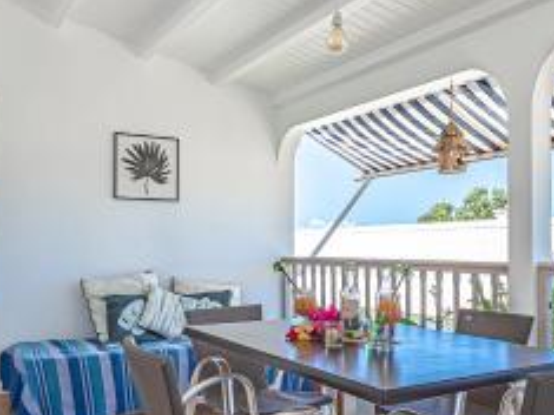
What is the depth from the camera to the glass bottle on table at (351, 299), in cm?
236.9
